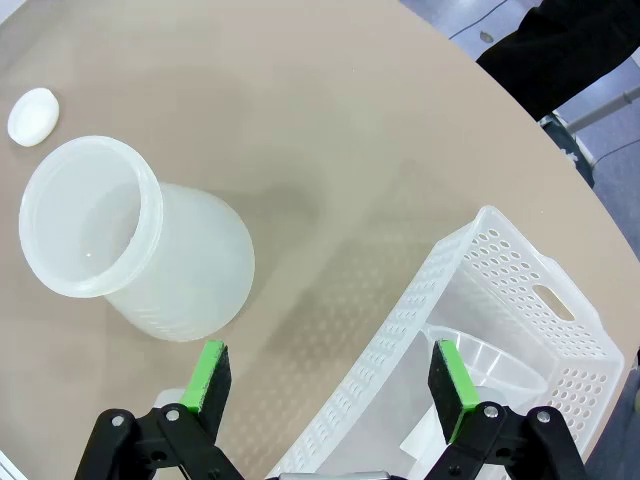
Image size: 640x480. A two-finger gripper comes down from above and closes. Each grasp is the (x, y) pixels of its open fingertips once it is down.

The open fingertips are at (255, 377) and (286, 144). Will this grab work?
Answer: No

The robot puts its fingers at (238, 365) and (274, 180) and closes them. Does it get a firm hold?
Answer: No

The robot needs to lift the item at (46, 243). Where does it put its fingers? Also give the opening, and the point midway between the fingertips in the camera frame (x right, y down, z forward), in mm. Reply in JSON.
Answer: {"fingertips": [[126, 336], [179, 150]], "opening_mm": 69, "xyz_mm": [-60, -1, 116]}

